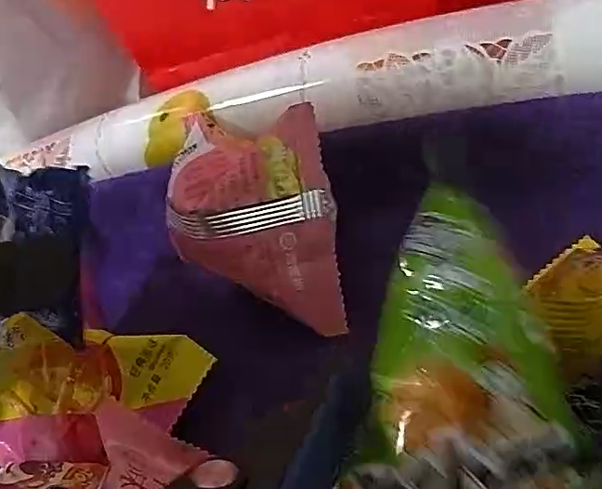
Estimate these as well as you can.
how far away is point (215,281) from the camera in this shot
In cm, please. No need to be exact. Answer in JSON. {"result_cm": 25}
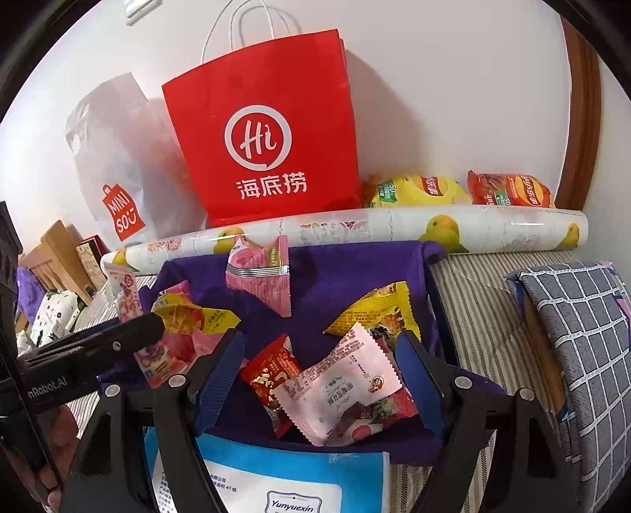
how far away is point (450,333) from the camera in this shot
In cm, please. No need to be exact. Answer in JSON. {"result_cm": 17}
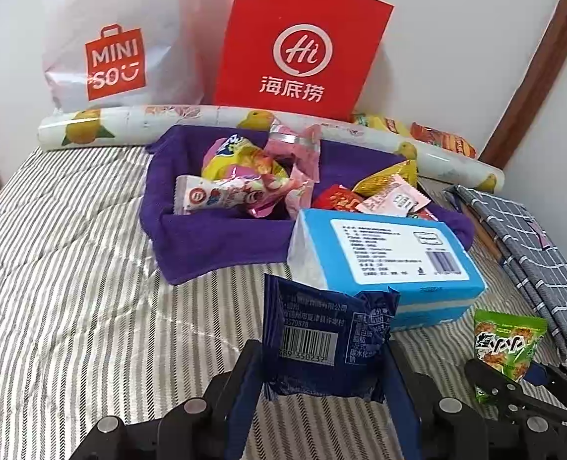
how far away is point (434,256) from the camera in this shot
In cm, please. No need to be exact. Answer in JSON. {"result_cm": 23}
